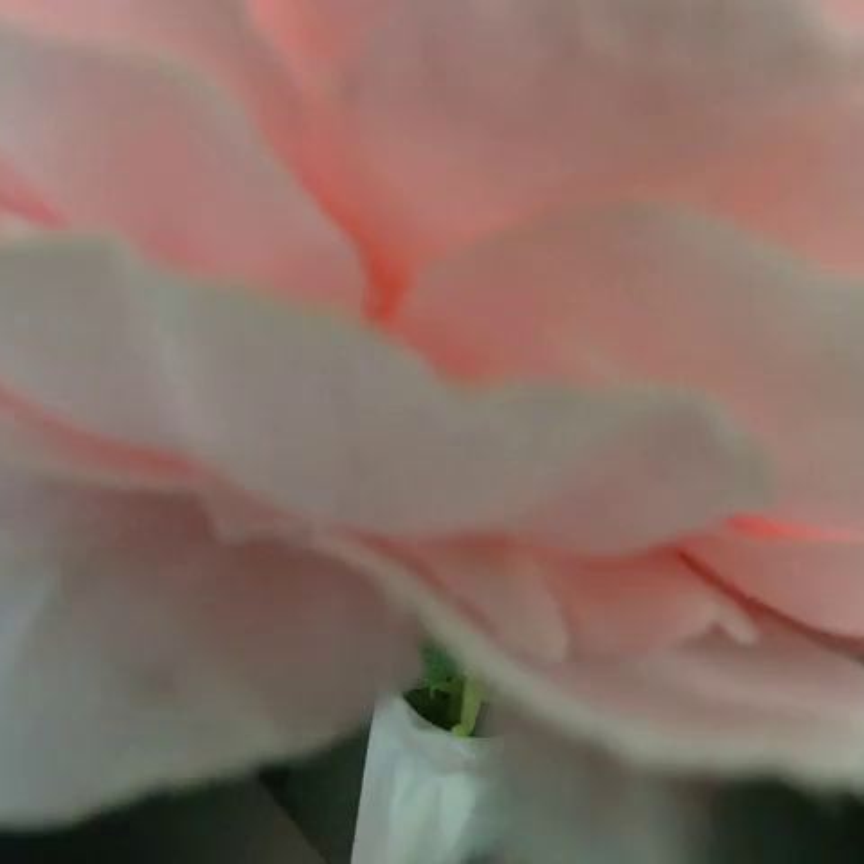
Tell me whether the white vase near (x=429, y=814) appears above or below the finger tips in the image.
below
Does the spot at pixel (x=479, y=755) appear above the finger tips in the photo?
no
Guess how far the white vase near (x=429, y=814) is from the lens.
about 280 millimetres
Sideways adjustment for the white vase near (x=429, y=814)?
left: 19 millimetres
